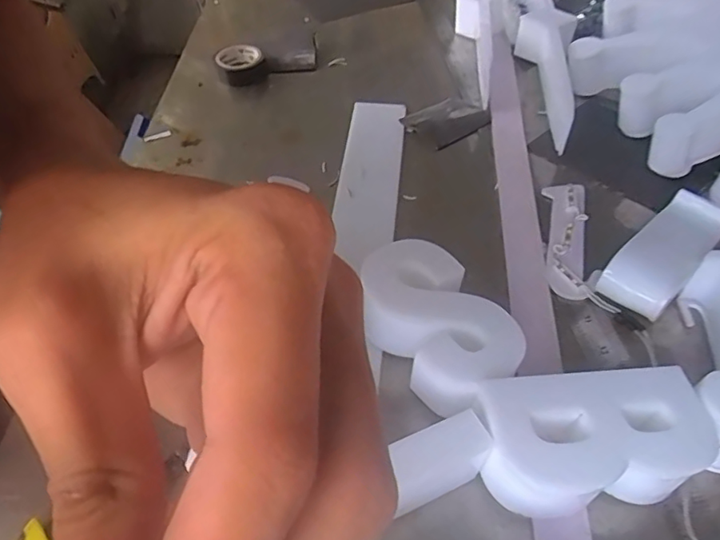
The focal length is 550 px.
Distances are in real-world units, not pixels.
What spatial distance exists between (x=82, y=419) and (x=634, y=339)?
0.350 metres

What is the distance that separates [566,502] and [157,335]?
0.222m

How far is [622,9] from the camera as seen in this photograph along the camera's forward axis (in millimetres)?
639

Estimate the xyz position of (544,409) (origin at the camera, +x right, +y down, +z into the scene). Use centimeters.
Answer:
(9.4, 7.1, 27.8)

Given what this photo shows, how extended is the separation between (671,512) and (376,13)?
25.06 inches

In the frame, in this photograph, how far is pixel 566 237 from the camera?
420 millimetres

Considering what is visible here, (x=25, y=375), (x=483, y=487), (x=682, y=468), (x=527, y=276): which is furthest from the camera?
(x=527, y=276)

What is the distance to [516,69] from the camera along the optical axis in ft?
2.084

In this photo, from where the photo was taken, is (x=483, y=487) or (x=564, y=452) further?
(x=483, y=487)

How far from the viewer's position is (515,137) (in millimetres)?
522

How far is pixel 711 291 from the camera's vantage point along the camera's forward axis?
0.365 metres

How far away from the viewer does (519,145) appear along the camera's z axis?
0.516 meters

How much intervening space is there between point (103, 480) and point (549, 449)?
0.224 metres

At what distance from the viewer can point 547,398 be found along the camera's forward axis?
28.2cm

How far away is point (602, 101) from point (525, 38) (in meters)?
0.116

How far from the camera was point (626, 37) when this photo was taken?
65.2 centimetres

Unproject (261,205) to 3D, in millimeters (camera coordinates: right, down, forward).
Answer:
(-18, -12, 101)

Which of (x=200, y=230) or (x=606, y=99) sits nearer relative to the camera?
(x=200, y=230)

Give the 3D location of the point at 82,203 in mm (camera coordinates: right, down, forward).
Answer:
(-57, -14, 113)

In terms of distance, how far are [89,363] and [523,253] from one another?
0.366 meters

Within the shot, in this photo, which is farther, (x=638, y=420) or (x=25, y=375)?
(x=638, y=420)

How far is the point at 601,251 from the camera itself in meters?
0.518

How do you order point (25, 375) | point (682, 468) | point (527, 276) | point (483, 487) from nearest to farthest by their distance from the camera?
1. point (25, 375)
2. point (682, 468)
3. point (483, 487)
4. point (527, 276)
